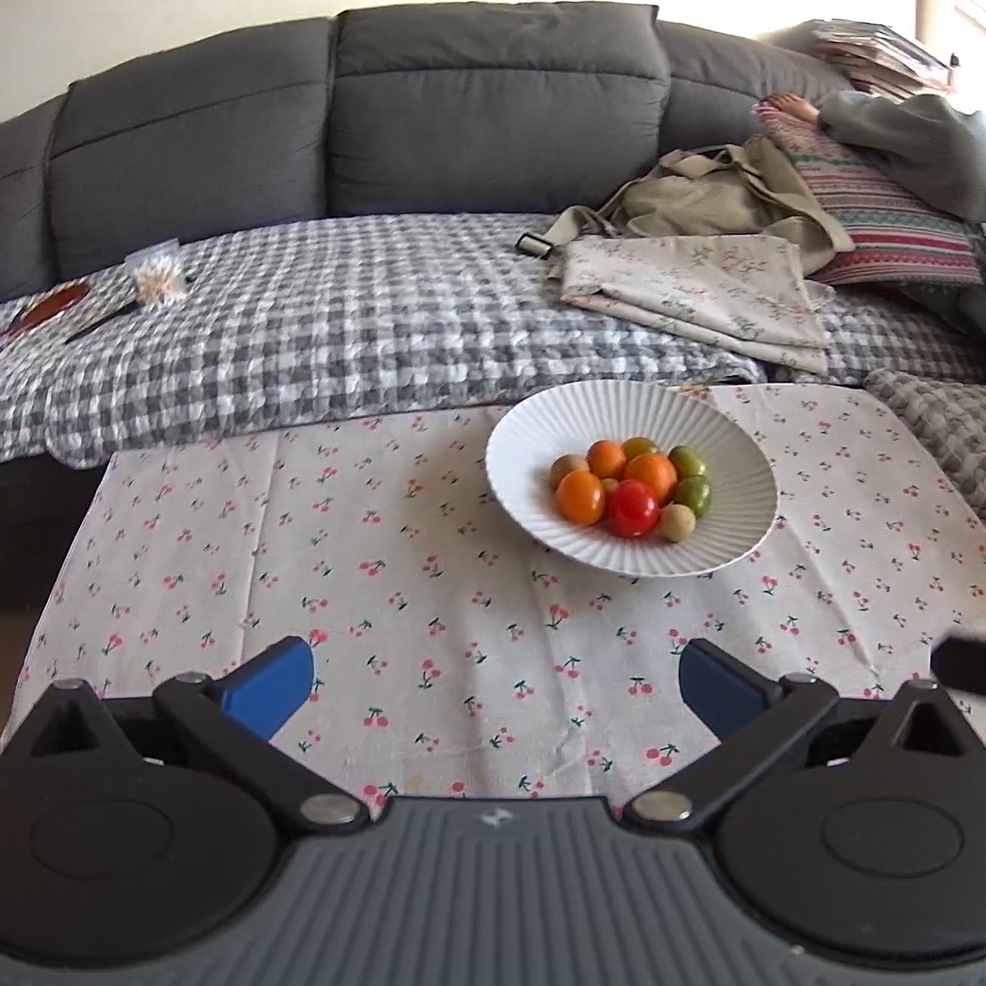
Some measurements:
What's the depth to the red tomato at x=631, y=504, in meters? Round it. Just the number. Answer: 0.36
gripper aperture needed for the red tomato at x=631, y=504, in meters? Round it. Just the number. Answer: 0.03
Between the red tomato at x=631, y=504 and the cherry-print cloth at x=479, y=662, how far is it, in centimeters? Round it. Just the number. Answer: 14
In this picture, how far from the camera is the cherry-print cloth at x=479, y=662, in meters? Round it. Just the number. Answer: 0.32
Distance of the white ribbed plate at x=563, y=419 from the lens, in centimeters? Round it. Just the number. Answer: 45
